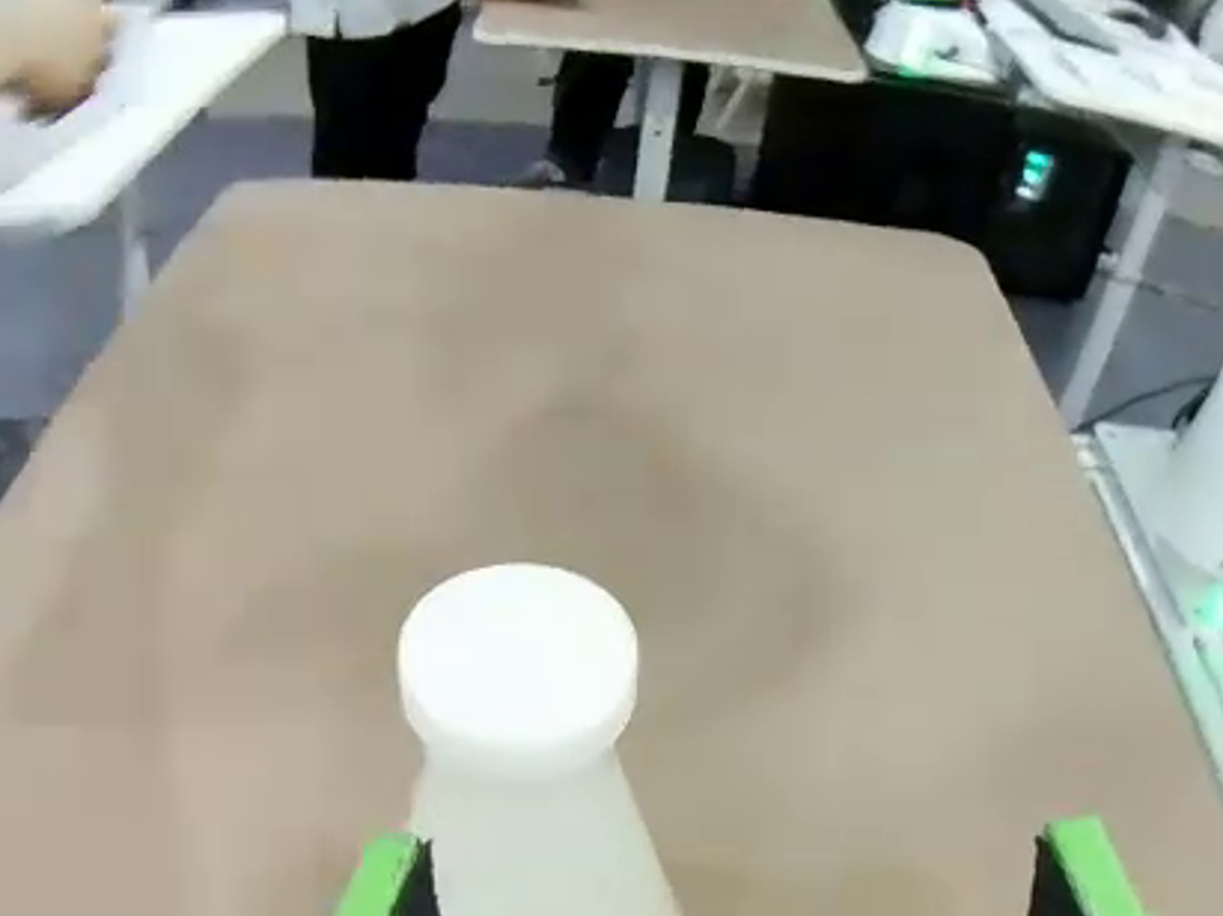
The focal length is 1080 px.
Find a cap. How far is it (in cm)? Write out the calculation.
Location: (516, 652)
Opposite edges: (400, 670), (635, 670)
Span in pixels = 635 - 400 = 235 px
Actual span: about 5.0 cm
Distance = focal length * actual span / span in pixels = 1080 * 5.0 / 235 = 23.0 cm
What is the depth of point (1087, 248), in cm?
262.5
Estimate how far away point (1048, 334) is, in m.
2.63
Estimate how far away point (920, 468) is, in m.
0.59
